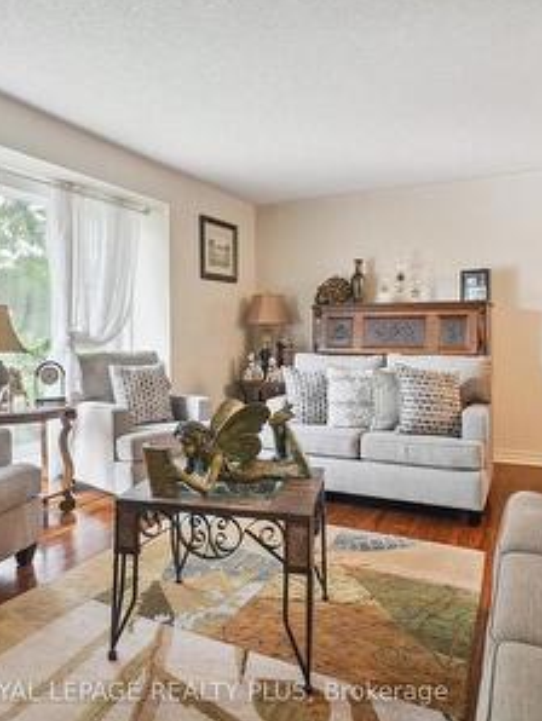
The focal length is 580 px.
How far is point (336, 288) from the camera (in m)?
5.312
